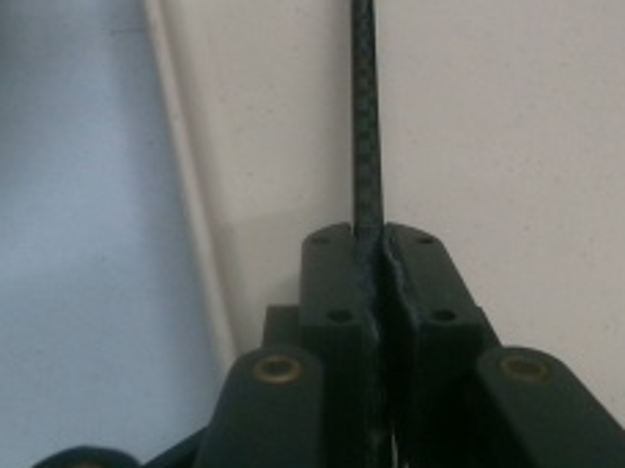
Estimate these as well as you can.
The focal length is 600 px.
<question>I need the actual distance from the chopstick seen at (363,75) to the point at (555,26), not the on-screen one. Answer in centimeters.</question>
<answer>6.2 centimeters</answer>
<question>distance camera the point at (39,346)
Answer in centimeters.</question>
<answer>10.0 centimeters</answer>
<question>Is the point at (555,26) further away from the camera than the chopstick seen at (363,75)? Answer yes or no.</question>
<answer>yes</answer>
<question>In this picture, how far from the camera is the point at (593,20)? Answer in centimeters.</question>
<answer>15.8 centimeters</answer>
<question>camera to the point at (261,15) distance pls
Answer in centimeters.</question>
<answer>13.2 centimeters</answer>
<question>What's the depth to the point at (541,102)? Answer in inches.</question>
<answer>5.7 inches</answer>
